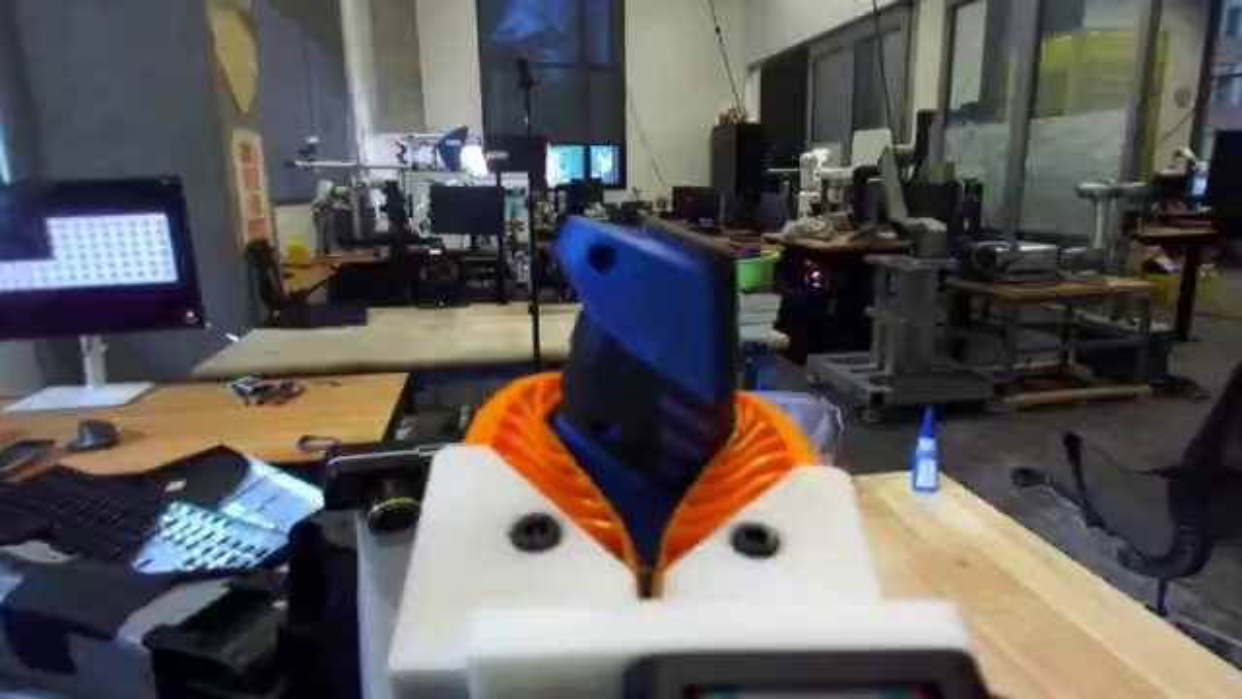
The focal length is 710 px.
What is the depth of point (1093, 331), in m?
4.30
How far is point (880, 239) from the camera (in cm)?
421.9
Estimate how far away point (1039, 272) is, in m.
3.94
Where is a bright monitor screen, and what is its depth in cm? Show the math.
Pixel: (101, 253)
Endpoints: (98, 178), (103, 330)
Size in pixels = √((103 − 98)² + (330 − 178)²) = 152 px
Real size ≈ 34.6 cm
Distance from the camera = focal length × real size ÷ size in pixels = 710 × 34.6 ÷ 152 = 161.6 cm
